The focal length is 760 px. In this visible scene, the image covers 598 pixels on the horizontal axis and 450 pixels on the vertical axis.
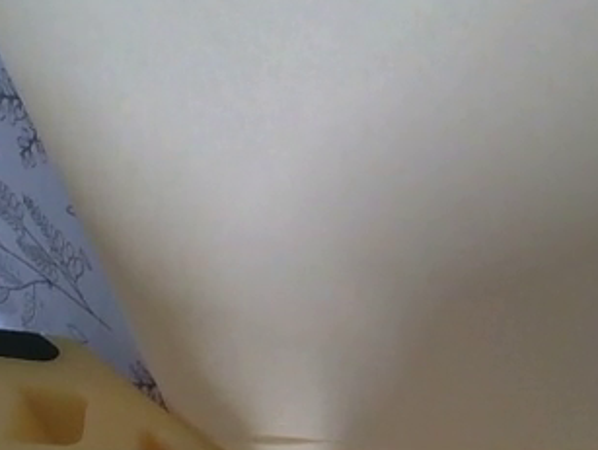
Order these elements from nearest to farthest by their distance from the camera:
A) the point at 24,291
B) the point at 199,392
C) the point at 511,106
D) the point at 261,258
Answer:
the point at 511,106 → the point at 261,258 → the point at 199,392 → the point at 24,291

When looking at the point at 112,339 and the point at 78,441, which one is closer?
the point at 78,441

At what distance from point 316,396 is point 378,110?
35 millimetres

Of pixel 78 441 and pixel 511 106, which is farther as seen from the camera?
pixel 78 441

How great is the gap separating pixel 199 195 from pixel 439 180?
1.37 inches

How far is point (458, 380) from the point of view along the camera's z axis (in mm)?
68

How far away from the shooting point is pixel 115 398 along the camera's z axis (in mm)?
109

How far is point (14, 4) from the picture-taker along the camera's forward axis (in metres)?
0.105

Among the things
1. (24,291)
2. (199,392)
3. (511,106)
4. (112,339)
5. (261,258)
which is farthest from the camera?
(24,291)

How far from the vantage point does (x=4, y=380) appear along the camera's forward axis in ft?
0.351

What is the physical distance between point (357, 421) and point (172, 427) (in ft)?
0.120

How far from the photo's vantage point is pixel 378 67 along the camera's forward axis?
0.063m

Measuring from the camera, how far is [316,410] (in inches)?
3.36

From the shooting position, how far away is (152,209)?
9.7 cm

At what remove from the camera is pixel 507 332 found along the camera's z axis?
62 millimetres

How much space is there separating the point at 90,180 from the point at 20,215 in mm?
35

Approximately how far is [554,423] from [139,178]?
2.33 inches

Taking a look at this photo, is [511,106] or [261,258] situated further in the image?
[261,258]

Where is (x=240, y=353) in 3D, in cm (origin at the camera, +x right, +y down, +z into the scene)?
(-0.7, 1.6, 9.3)

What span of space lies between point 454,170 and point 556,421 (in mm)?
22

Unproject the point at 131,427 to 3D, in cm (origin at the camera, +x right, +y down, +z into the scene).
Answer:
(-2.3, 2.8, 10.5)

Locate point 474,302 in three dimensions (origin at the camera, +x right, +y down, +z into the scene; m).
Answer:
(0.015, 0.007, 0.064)

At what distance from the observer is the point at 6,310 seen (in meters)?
0.160
